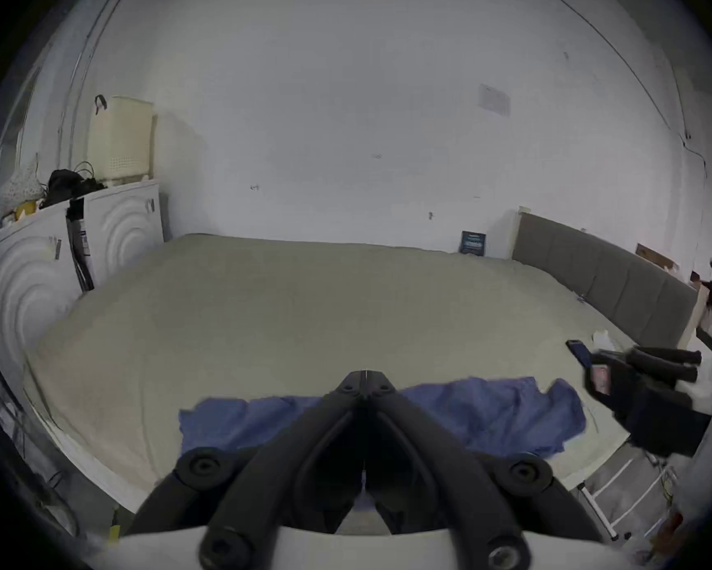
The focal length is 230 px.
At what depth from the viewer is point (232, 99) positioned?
868 millimetres

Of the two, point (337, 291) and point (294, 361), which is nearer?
point (294, 361)

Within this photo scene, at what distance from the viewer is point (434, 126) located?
1.002 meters

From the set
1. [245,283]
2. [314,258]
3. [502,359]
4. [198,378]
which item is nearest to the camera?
[198,378]

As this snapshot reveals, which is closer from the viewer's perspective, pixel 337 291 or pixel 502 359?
pixel 502 359

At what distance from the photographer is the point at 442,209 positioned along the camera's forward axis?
120.6cm

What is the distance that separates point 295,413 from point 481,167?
1429 millimetres

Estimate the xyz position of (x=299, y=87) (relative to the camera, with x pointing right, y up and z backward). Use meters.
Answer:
(-0.305, 1.001, -0.881)

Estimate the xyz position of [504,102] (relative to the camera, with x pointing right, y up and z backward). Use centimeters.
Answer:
(88.1, 109.9, -91.1)

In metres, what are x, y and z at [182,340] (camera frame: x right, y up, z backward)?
(-0.379, -0.123, -0.408)

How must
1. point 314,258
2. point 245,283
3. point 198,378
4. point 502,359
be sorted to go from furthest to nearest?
point 314,258
point 245,283
point 502,359
point 198,378

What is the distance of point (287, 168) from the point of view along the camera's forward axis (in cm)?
107.6

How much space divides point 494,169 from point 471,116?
1.143ft

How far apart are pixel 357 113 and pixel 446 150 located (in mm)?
517

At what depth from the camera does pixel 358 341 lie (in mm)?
488

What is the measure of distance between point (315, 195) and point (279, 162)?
26.5cm

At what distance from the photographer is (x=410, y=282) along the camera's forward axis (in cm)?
79.8

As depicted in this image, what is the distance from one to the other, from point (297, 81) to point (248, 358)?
126.9 centimetres

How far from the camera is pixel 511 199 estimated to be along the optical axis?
1.184 metres

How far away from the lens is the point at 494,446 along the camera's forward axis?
0.229 metres

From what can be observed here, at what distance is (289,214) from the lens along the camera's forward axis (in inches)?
46.48

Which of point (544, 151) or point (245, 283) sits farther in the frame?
point (544, 151)

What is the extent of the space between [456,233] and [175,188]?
5.662 feet
